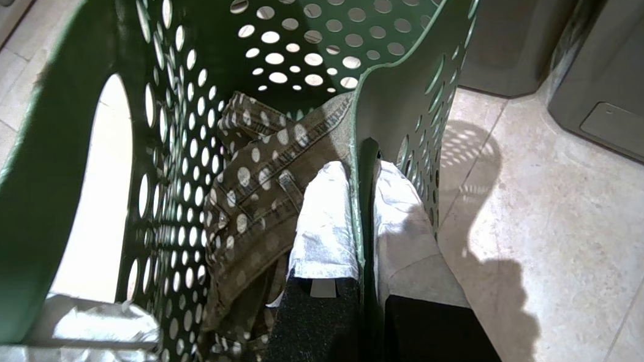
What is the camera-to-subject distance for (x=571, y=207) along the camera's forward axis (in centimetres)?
71.2

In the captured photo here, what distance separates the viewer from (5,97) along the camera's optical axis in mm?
1171

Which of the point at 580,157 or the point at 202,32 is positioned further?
the point at 580,157

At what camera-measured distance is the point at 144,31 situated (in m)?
0.175

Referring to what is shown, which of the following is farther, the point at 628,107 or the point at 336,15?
the point at 628,107

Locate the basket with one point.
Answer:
(400,46)

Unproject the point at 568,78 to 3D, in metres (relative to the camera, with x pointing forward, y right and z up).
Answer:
(0.617, 0.388, 0.161)

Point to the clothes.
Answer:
[260, 169]

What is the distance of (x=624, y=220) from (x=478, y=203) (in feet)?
0.795

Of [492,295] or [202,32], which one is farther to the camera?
[492,295]

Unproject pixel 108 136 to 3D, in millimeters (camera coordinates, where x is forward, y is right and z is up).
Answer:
(1082, -585, 120)

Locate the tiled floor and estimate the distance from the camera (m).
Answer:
(573, 223), 0.706 m

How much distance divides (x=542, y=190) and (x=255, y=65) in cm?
66.1

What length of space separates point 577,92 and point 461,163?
23.0 cm

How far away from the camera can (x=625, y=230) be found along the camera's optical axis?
2.231 feet

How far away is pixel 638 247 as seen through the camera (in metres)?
0.669

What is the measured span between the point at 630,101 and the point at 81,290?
1.145 meters

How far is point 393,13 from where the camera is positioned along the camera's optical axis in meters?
0.227

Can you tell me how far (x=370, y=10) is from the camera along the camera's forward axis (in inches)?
9.00

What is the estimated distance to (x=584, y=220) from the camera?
0.702 metres
